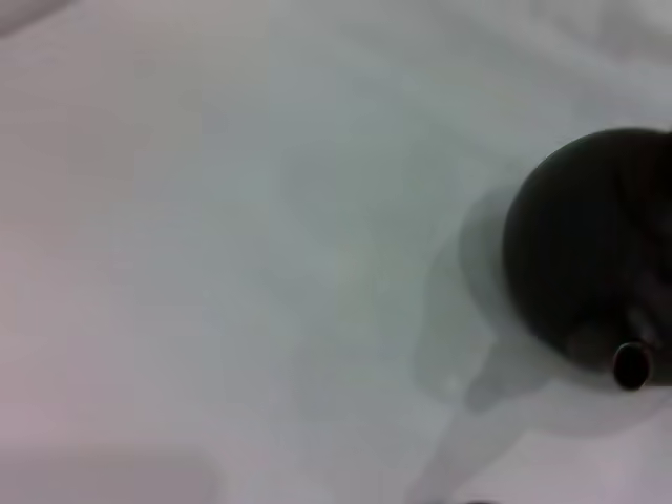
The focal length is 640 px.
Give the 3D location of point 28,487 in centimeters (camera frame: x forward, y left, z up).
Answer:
(25.8, 12.0, -9.3)

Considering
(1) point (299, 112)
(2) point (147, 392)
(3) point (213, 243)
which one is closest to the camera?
(2) point (147, 392)

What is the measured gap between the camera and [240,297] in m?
0.314

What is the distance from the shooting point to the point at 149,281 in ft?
1.065

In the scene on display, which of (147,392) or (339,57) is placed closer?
(147,392)

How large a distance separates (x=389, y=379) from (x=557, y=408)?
0.082m

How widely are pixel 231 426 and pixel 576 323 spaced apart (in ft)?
0.507

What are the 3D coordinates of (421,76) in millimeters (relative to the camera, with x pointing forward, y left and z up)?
(443, -64, 124)

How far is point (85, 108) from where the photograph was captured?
0.394 meters

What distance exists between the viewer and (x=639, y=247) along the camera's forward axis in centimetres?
25.6

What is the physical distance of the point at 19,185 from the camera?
352mm

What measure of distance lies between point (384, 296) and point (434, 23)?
256mm

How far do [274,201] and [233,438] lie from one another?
0.139m

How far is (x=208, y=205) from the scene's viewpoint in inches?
14.09

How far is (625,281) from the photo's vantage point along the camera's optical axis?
0.846 ft

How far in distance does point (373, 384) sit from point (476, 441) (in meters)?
0.052

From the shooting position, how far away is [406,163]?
38.7 cm

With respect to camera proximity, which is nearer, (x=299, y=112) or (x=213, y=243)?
(x=213, y=243)

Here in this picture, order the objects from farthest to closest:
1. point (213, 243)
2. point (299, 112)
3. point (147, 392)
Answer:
1. point (299, 112)
2. point (213, 243)
3. point (147, 392)

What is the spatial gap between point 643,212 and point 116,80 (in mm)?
319

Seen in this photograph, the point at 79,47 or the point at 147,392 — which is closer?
the point at 147,392

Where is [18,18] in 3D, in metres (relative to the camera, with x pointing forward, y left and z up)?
(0.426, 0.205, 0.156)

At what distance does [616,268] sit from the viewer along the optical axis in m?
0.261
